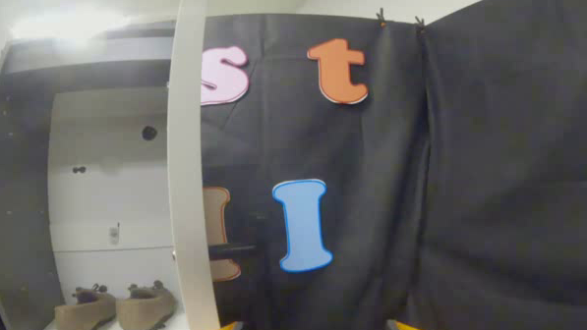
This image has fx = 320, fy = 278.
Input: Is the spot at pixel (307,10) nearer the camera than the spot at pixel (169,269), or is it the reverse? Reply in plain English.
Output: The nearer to the camera, of the spot at pixel (307,10) and the spot at pixel (169,269), is the spot at pixel (169,269).
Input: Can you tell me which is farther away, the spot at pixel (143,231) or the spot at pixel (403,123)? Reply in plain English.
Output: Between the spot at pixel (143,231) and the spot at pixel (403,123), the more distant from the lens is the spot at pixel (403,123).
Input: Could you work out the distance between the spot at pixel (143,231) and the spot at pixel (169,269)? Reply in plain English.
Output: The estimated distance from the spot at pixel (169,269) to the spot at pixel (143,231) is 12.3 centimeters.
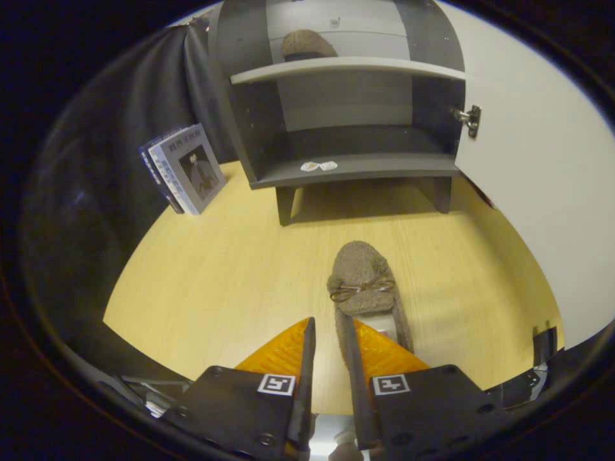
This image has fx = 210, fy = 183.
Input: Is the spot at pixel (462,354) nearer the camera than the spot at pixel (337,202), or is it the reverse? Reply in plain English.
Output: The nearer to the camera, of the spot at pixel (462,354) and the spot at pixel (337,202), is the spot at pixel (462,354).
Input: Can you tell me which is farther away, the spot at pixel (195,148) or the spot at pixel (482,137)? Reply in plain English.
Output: Between the spot at pixel (195,148) and the spot at pixel (482,137), the more distant from the lens is the spot at pixel (195,148).
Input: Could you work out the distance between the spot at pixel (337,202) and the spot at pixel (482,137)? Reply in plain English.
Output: The estimated distance from the spot at pixel (482,137) to the spot at pixel (337,202) is 31.5 centimeters.
